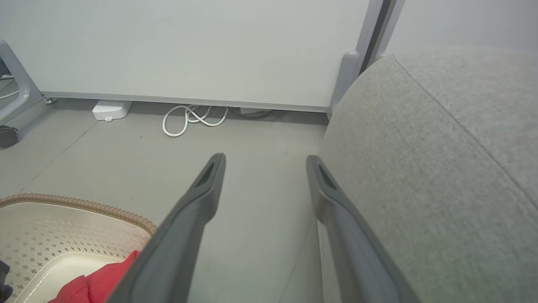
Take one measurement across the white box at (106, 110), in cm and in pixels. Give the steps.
True span ~ 10.5 cm
Opposite edges: (92, 110), (127, 111)
Span in the image = sqrt((127 - 92)**2 + (111 - 110)**2) = 35 px
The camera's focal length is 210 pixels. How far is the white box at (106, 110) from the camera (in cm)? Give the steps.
Distance = focal length * true span / span in the image = 210 * 10.5 / 35 = 63.0 cm
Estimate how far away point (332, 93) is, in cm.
58.3
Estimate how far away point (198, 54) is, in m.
0.527
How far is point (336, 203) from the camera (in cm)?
7.6
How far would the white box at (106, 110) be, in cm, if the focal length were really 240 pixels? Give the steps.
Distance = focal length * true span / span in the image = 240 * 10.5 / 35 = 72.0 cm
